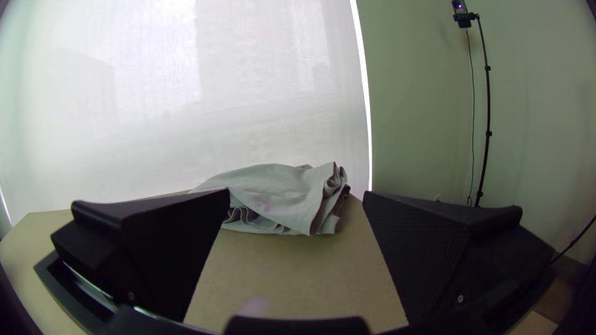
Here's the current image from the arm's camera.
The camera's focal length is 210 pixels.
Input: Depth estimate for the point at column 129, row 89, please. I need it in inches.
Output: 17.2
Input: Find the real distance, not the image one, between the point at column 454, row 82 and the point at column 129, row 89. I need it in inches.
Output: 50.6
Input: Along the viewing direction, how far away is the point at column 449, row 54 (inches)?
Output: 30.5
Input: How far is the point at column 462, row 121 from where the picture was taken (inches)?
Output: 33.8
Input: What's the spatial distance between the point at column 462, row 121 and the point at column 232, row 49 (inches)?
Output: 43.2
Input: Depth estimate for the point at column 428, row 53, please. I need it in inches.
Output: 29.0
